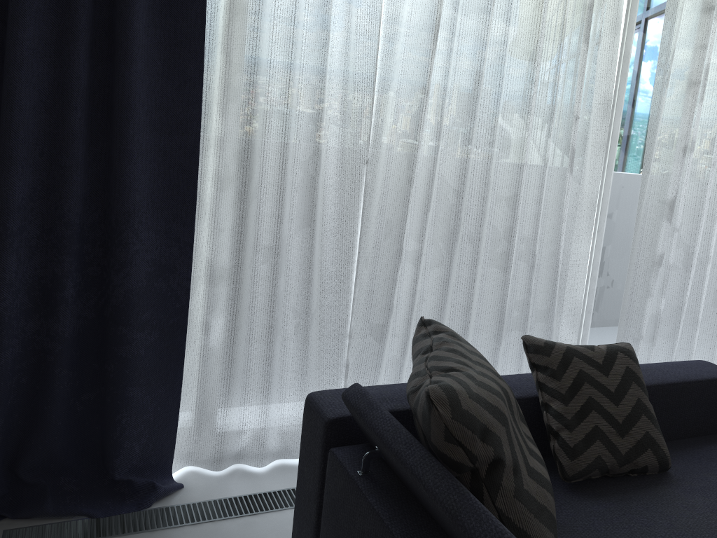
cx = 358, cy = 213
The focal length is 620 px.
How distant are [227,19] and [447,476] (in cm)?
151

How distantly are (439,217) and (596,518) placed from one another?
1164 millimetres

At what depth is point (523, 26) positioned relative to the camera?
2406mm

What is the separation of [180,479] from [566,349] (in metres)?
1.35

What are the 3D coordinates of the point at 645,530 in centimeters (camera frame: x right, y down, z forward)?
(69, 76, 149)

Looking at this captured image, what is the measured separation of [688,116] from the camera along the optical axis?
2.68 m

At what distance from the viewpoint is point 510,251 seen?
2483 mm

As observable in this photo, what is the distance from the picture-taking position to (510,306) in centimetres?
261

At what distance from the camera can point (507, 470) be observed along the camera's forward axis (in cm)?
121

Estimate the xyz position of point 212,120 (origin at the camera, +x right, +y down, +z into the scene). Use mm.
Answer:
(-468, -298, 1983)

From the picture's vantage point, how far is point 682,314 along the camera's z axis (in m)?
2.89

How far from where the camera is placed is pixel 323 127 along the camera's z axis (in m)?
2.08

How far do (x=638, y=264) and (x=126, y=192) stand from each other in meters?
2.20

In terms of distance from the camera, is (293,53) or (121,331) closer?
(121,331)

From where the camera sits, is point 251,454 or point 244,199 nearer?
point 244,199

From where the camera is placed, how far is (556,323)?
8.88 ft

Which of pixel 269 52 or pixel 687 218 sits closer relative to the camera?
pixel 269 52

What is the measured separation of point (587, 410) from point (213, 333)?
121 centimetres

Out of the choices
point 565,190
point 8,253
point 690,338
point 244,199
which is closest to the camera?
point 8,253

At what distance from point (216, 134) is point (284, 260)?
1.61 feet

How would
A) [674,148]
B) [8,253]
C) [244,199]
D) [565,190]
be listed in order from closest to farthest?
[8,253]
[244,199]
[565,190]
[674,148]

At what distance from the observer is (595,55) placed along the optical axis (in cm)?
253

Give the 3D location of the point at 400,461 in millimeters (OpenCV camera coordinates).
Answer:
(85, 496, 1240)
